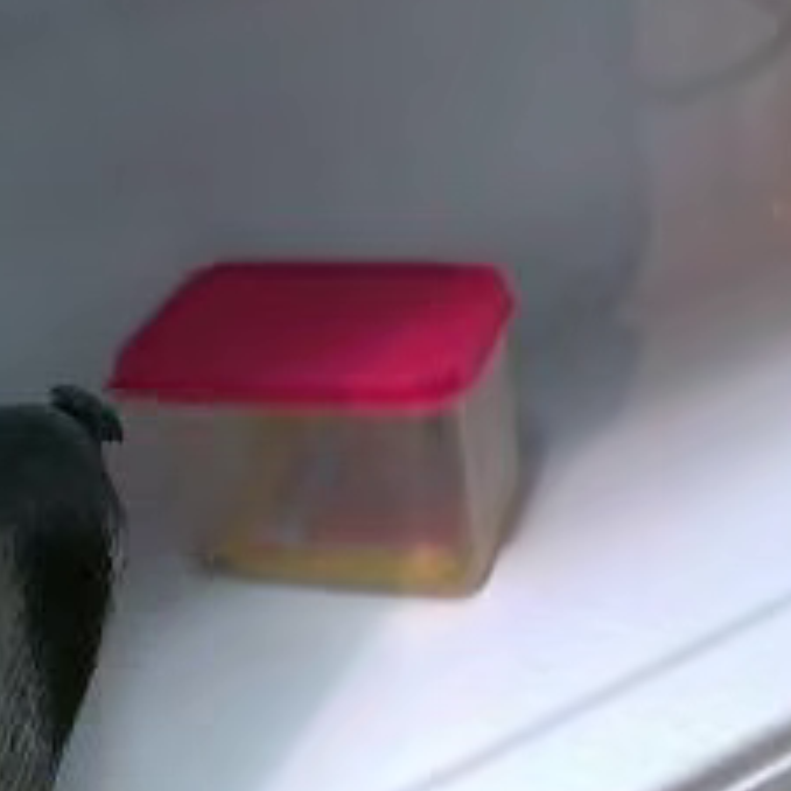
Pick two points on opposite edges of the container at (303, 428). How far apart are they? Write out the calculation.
Physical size ≈ 9.2 cm
Opposite edges: (159, 428), (516, 428)
Apparent size = 516 − 159 = 357 px
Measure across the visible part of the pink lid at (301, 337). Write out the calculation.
Physical size ≈ 9.6 cm
Opposite edges: (134, 337), (498, 337)
Apparent size = 498 − 134 = 364 px
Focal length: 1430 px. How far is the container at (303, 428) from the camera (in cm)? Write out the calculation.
Distance from the camera = focal length × physical size / apparent size = 1430 × 9.2 / 357 = 36.9 cm
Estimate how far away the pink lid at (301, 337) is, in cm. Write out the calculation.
Distance from the camera = focal length × physical size / apparent size = 1430 × 9.6 / 364 = 37.7 cm
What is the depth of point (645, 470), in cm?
40.6
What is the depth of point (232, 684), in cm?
35.0
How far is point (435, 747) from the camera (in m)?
0.33
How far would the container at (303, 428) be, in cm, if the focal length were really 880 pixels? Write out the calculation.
Distance from the camera = focal length × physical size / apparent size = 880 × 9.2 / 357 = 22.7 cm
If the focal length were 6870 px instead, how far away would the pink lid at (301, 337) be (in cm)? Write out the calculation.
Distance from the camera = focal length × physical size / apparent size = 6870 × 9.6 / 364 = 181.2 cm
